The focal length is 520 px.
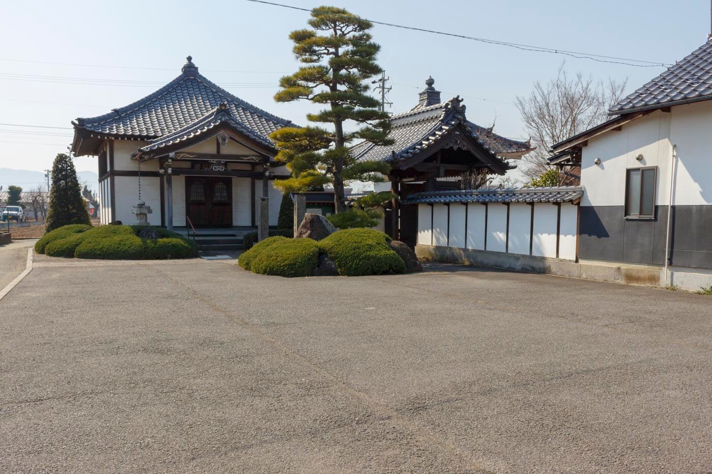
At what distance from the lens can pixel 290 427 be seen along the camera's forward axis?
3754 millimetres

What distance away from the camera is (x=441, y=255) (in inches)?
631

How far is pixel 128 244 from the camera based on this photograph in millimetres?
14602

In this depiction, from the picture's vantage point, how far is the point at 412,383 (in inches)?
183

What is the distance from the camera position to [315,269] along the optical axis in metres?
12.1

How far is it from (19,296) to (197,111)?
15418 millimetres

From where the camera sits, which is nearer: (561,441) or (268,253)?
(561,441)

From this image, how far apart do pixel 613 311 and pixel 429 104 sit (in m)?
15.4

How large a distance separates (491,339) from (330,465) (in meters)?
3.51

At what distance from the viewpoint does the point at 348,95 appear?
46.9 ft

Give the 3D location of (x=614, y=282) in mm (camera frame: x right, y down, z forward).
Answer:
(5545, 972, 11266)

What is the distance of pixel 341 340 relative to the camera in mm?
6184

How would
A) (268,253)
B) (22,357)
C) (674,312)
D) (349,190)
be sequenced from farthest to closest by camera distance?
(349,190) → (268,253) → (674,312) → (22,357)

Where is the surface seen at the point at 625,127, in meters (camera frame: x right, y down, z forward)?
(5.76, -2.35, 11.21)

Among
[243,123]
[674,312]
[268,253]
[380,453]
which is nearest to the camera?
[380,453]

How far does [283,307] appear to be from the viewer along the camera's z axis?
26.6 ft

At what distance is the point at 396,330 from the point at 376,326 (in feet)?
1.06

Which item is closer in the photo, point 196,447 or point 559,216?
point 196,447

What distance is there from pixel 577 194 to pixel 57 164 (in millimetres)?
18701

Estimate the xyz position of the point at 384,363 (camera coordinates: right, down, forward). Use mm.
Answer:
(283, 1270, 5258)

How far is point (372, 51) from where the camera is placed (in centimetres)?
1426

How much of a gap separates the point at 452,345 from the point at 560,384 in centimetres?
147

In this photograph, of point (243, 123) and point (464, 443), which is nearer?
point (464, 443)
